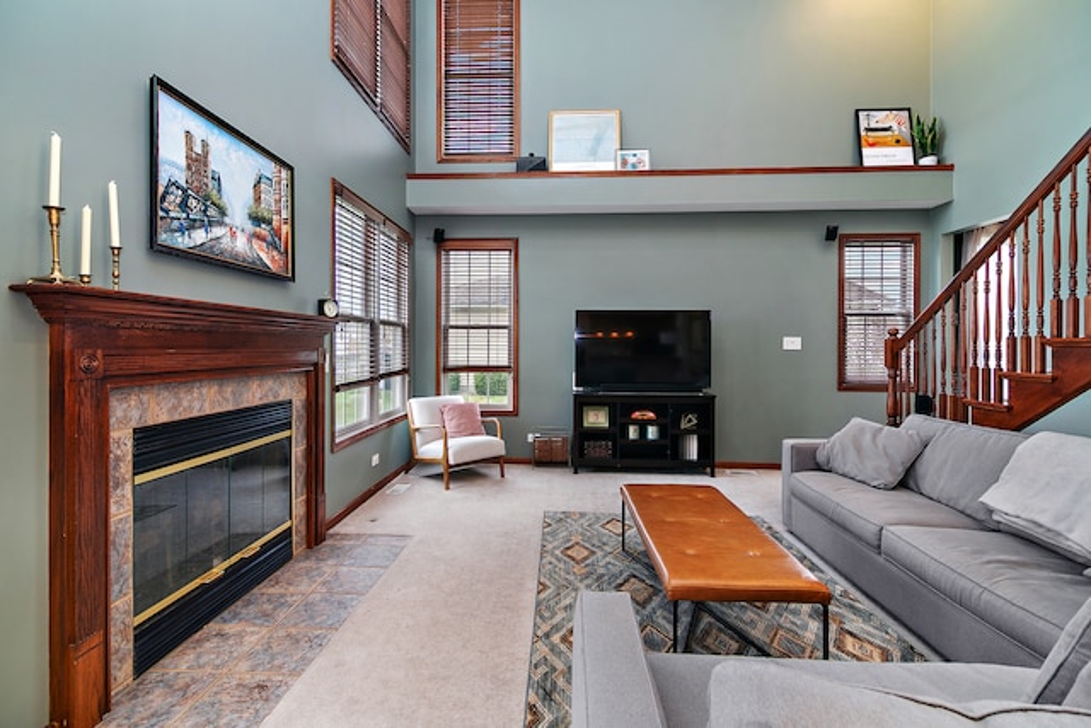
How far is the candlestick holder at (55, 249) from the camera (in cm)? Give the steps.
Edges: (59, 206), (52, 283)
Actual span ≈ 23.3 cm
Apparent span = √((59 - 52)² + (283 - 206)²) = 77 px
Focal length ≈ 480 px
Depth = focal length · actual span / apparent span = 480 · 23.3 / 77 = 145.2 cm
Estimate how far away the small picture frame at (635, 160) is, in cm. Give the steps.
Edges: (617, 160), (650, 160)
Actual span ≈ 34.7 cm
Apparent span = 650 - 617 = 33 px
Depth = focal length · actual span / apparent span = 480 · 34.7 / 33 = 504.7 cm
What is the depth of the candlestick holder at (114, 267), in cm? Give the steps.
Edges: (115, 245), (115, 289)
Actual span ≈ 15.7 cm
Apparent span = 289 - 245 = 44 px
Depth = focal length · actual span / apparent span = 480 · 15.7 / 44 = 171.3 cm
